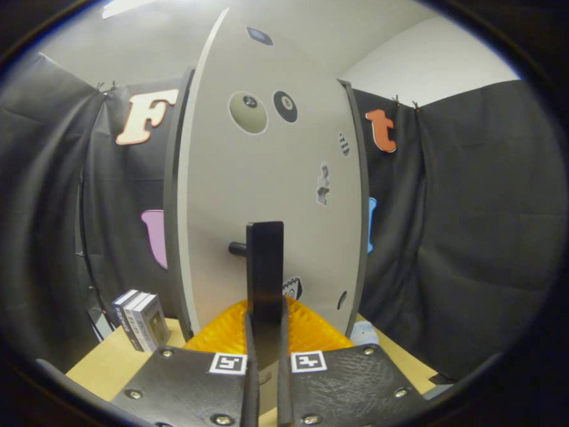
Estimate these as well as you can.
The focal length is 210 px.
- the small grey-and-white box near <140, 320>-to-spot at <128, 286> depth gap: 20.5 centimeters
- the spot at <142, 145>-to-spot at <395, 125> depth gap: 30.0 centimeters
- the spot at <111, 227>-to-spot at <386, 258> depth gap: 33.7 centimeters
